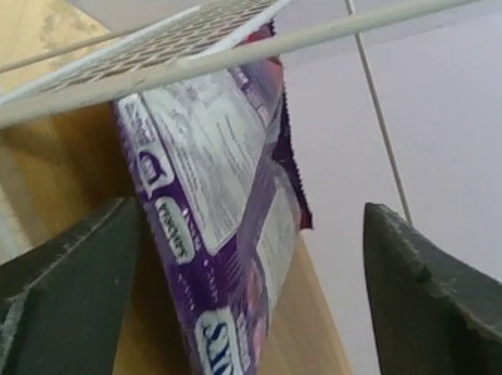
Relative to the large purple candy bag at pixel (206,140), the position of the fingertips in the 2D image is lower.
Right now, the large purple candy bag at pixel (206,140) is 0.056 metres from the gripper tips.
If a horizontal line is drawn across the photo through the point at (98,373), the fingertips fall above it.
